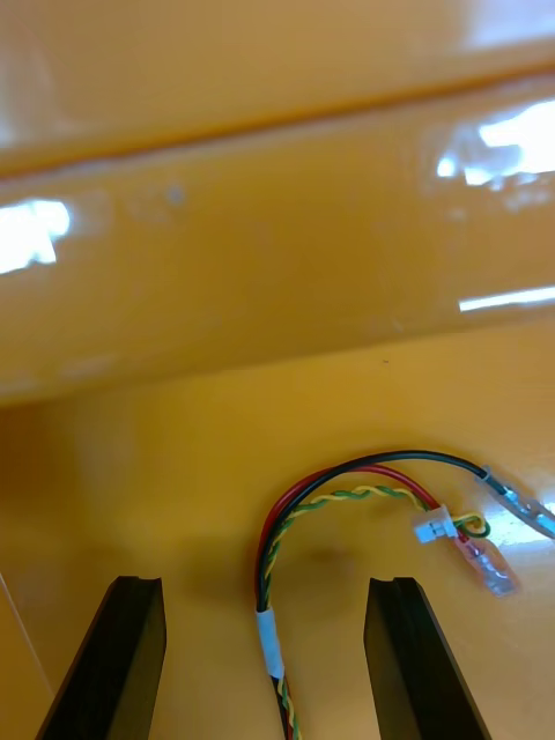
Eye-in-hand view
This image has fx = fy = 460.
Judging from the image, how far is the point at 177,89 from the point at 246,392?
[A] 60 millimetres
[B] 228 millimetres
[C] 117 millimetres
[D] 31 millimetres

A

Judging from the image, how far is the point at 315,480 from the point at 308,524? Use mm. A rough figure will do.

14 millimetres

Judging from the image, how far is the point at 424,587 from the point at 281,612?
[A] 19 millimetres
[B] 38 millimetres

B

